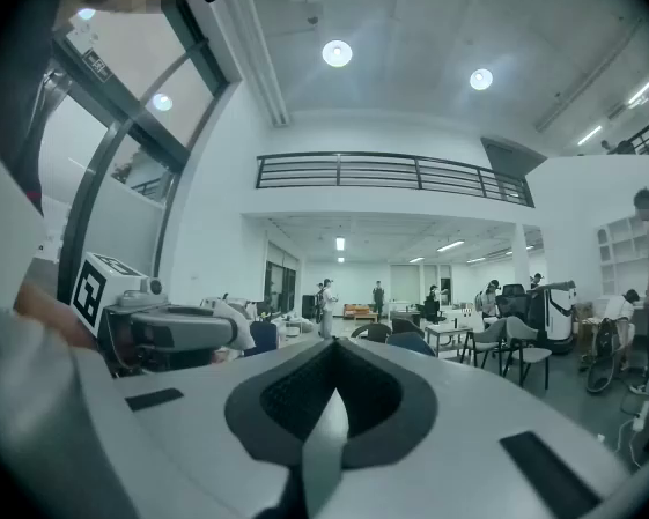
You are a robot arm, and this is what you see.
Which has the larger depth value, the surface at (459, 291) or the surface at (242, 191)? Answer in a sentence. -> Given the surface at (459, 291) and the surface at (242, 191), the farther one from the lens is the surface at (459, 291).
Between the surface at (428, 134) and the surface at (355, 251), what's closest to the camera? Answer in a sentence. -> In the depth comparison of the surface at (428, 134) and the surface at (355, 251), the closer one is the surface at (428, 134).
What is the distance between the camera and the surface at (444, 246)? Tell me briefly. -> The depth of the surface at (444, 246) is 4.60 meters.
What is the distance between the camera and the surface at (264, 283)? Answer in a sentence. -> The estimated depth of the surface at (264, 283) from the camera is 3.98 meters.
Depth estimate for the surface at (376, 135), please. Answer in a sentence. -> From where the picture was taken, the surface at (376, 135) is about 3.25 meters away.
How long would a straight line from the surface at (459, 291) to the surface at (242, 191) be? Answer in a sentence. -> The direct distance between the surface at (459, 291) and the surface at (242, 191) works out to 7.53 meters.
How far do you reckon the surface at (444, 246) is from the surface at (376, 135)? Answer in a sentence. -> The straight-line distance between the surface at (444, 246) and the surface at (376, 135) is 3.71 meters.
